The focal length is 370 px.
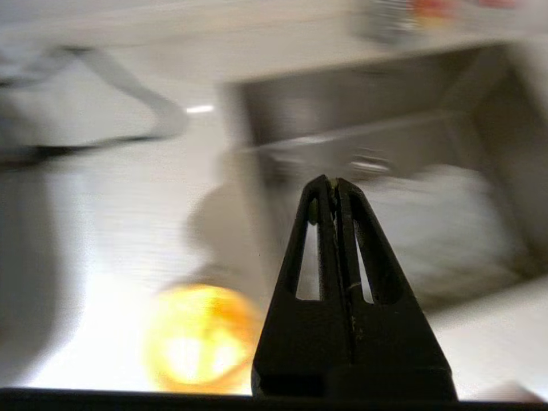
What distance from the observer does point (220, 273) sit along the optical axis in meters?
0.47

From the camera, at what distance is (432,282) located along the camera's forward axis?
1.623 ft

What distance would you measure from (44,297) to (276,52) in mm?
484

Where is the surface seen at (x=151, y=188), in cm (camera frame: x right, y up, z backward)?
(-16.2, 2.3, -50.4)

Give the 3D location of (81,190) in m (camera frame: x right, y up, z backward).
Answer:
(-0.248, 0.019, -0.493)

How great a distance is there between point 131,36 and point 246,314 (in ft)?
1.45

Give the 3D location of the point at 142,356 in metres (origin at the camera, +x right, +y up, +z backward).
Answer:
(-0.151, -0.175, -0.435)

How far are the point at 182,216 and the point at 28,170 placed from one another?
20.3 centimetres

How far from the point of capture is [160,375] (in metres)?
0.43

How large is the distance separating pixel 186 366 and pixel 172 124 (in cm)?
32.6

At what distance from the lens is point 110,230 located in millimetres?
480

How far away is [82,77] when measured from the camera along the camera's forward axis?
21.58 inches

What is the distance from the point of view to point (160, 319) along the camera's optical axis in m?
0.45

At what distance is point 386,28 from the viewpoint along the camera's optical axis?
556 millimetres

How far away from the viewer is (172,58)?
0.58m

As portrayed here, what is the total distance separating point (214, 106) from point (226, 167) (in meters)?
0.10

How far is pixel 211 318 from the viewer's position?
44.8 centimetres

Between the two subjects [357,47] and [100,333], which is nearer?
[100,333]
